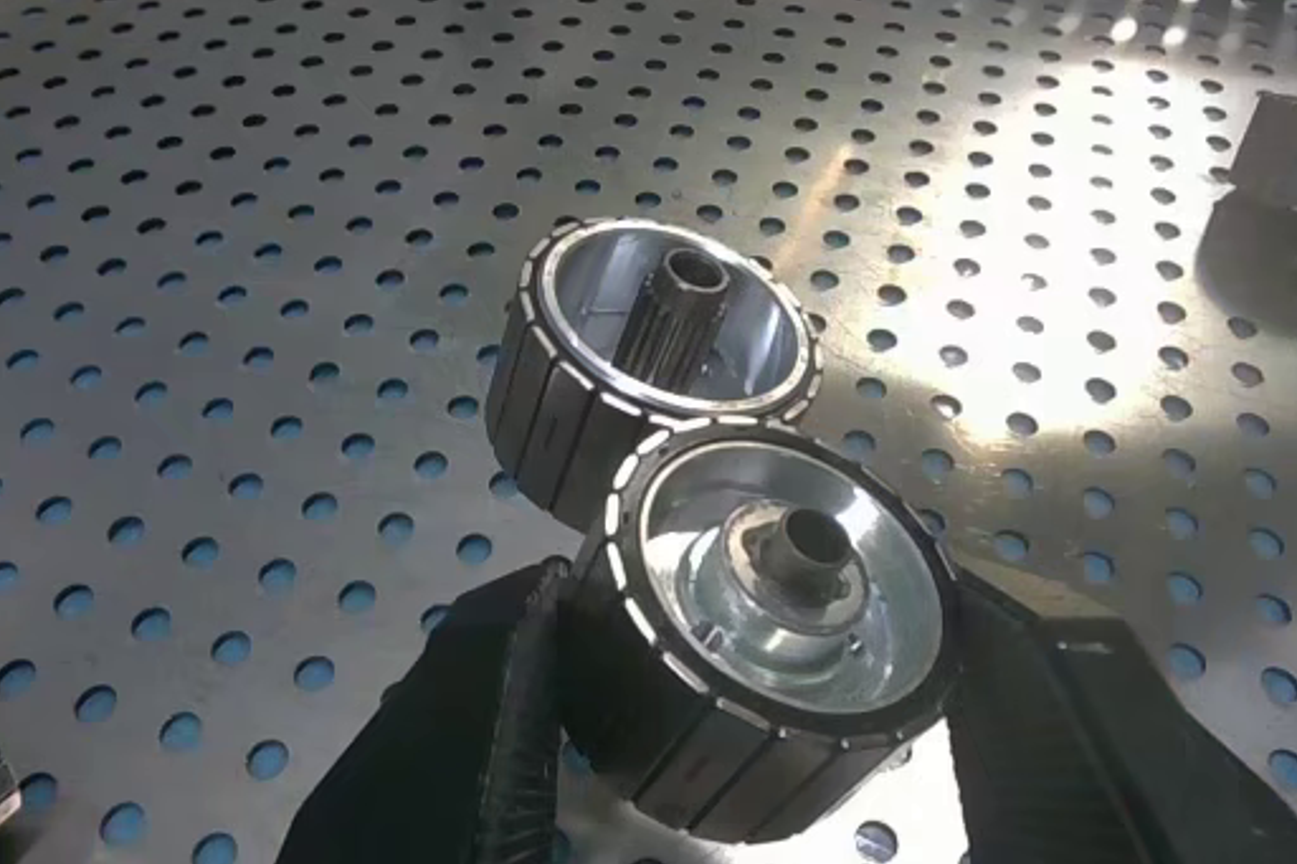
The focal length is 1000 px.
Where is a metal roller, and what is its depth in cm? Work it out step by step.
Location: (647, 328)
Opposite edges: (487, 421), (768, 275)
Size in pixels = √((768 − 487)² + (421 − 275)²) = 317 px
True size ≈ 4.4 cm
Distance from the camera = focal length × true size ÷ size in pixels = 1000 × 4.4 ÷ 317 = 13.9 cm
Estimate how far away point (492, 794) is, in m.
0.070
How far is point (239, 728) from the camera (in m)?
0.160
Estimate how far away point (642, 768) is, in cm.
9.8
